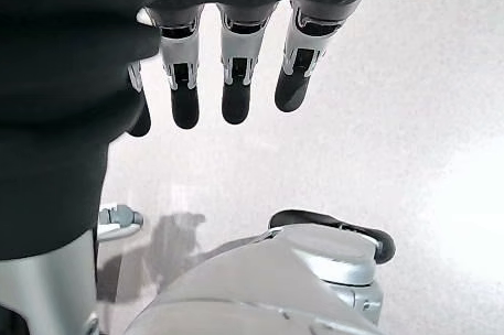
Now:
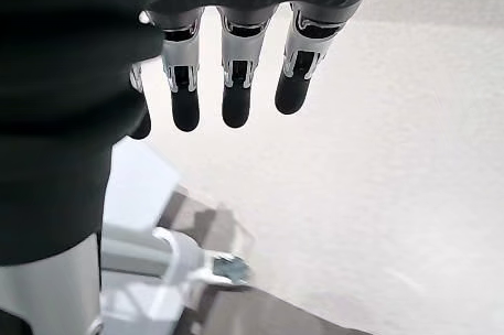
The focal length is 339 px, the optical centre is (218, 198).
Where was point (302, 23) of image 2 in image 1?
on the gripper
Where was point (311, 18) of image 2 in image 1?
on the gripper
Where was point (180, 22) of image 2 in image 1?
on the gripper
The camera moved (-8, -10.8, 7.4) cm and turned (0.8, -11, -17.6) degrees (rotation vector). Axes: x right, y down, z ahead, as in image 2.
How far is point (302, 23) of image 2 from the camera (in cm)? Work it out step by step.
Match in image 1: it moves with the camera, so can't triangulate
Depth by eye ≈ 11.5 cm
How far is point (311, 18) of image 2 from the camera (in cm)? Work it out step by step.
Match in image 1: it moves with the camera, so can't triangulate
Depth by eye ≈ 11.0 cm
